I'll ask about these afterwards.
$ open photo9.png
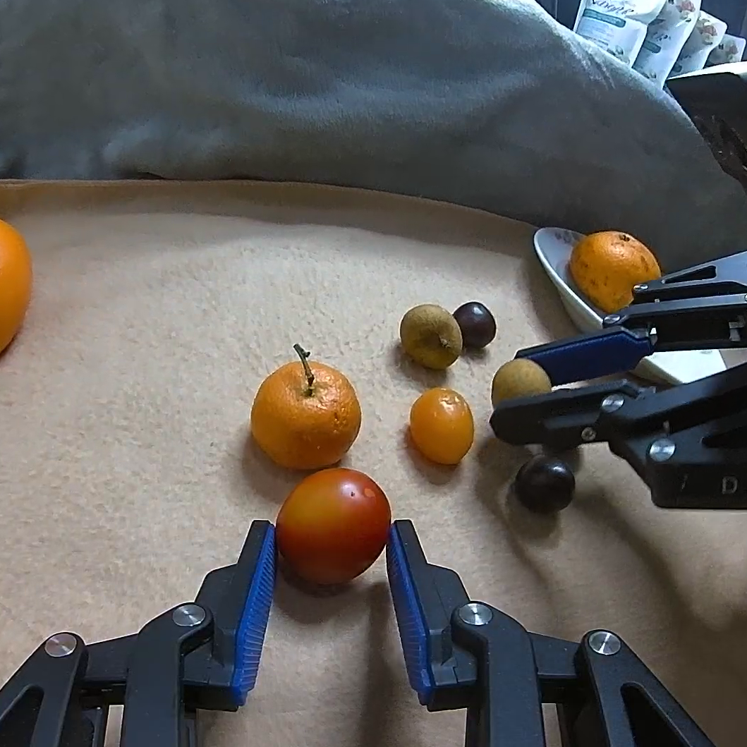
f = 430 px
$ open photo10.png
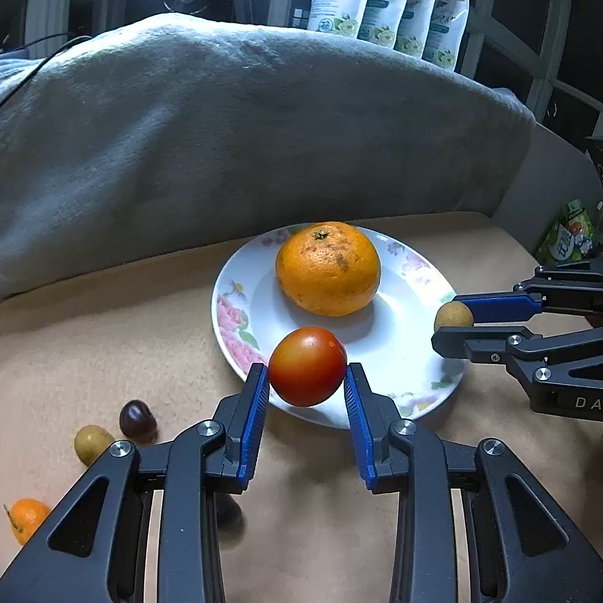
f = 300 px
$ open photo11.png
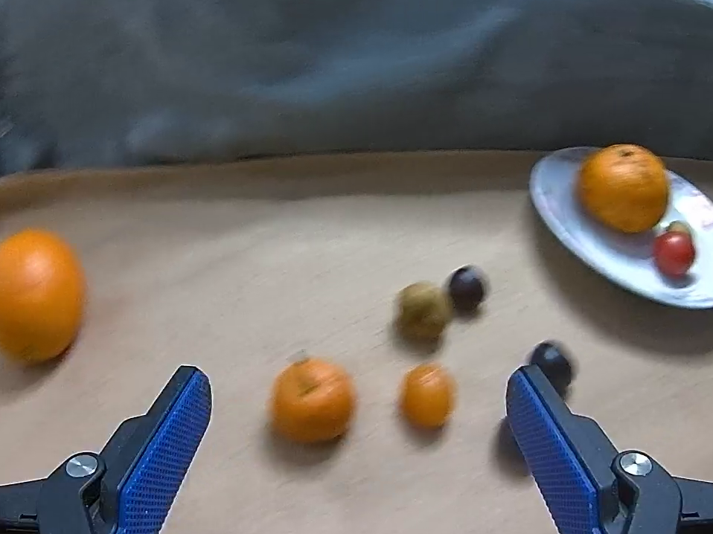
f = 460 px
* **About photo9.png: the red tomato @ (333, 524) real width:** 3.4 centimetres
